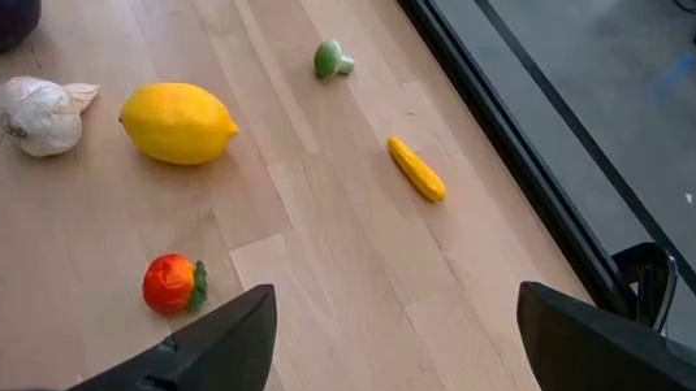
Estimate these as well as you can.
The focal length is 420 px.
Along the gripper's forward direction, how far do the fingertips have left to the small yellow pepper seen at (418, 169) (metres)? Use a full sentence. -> The fingertips would draw level with the small yellow pepper seen at (418, 169) after a forward move of 0.226 metres.
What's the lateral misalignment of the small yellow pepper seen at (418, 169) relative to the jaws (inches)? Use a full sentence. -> Measured sideways from the fingers, the position of the small yellow pepper seen at (418, 169) is 1.5 inches right.
